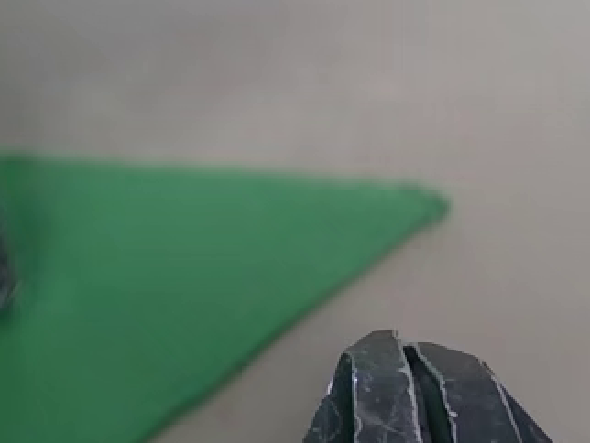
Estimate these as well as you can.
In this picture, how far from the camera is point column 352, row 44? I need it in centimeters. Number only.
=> 14.4
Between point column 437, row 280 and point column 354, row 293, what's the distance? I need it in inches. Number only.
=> 0.5
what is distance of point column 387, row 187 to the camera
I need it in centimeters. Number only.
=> 12.4
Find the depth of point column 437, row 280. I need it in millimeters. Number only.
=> 115
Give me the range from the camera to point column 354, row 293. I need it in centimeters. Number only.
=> 11.3
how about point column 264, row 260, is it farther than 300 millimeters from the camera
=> No.
